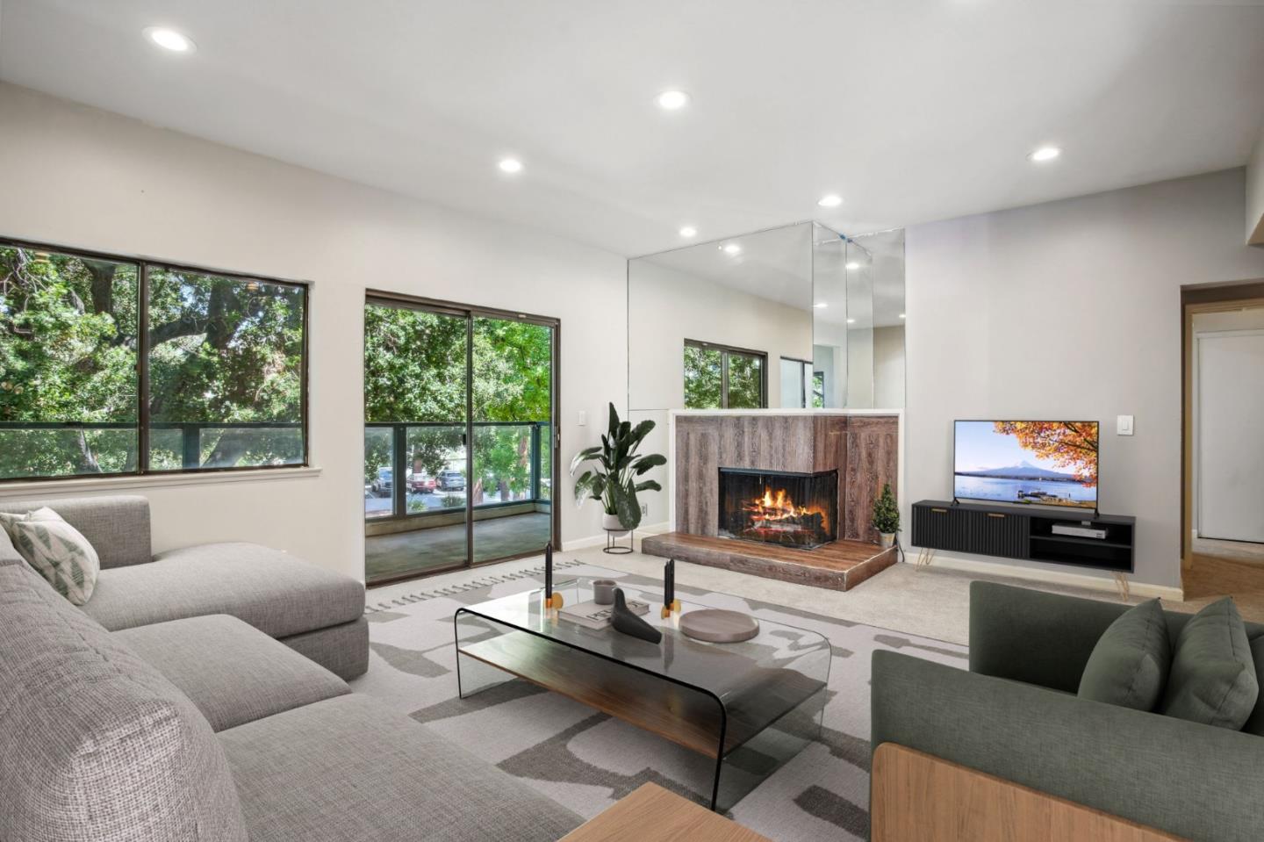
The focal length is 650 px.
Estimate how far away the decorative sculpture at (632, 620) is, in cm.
239.5
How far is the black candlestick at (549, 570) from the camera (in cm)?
284.0
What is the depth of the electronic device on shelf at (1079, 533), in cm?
432.0
